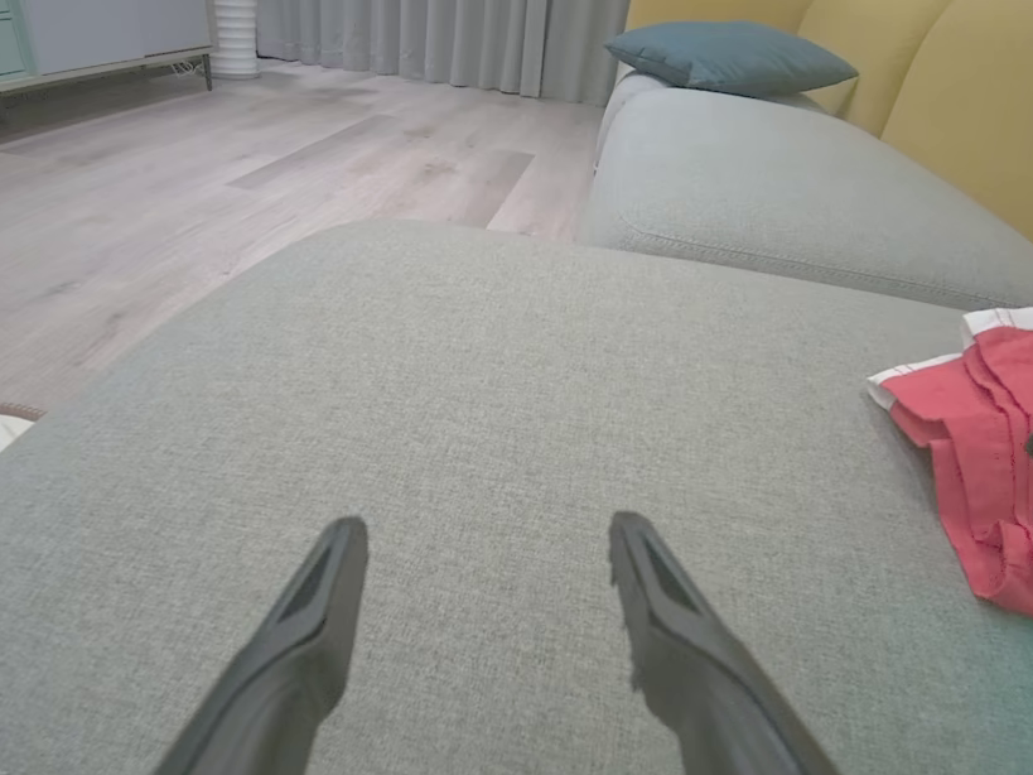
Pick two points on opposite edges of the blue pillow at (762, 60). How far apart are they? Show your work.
Real size: about 63.0 cm
Opposite edges: (612, 40), (856, 73)
Size in pixels = sqrt((856 - 612)^2 + (73 - 40)^2) = 246 px
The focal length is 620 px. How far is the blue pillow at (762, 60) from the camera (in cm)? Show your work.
Depth = focal length * real size / size in pixels = 620 * 63.0 / 246 = 158.8 cm
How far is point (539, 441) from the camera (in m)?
0.264
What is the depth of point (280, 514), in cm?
22.7
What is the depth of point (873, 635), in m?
0.205
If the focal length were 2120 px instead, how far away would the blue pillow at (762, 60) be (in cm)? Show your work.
Depth = focal length * real size / size in pixels = 2120 * 63.0 / 246 = 542.9 cm
